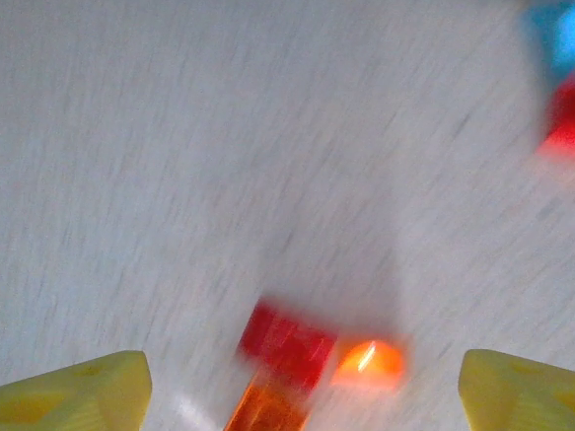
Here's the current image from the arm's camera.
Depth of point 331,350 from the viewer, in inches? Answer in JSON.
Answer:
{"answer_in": 7.1}
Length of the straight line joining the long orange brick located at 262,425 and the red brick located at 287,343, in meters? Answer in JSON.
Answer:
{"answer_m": 0.038}
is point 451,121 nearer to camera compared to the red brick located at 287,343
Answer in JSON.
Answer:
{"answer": false}
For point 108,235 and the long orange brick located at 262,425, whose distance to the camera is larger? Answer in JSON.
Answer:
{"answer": "point 108,235"}
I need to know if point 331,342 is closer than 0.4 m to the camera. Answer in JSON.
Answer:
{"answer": true}
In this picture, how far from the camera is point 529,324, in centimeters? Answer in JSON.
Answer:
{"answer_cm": 18.4}
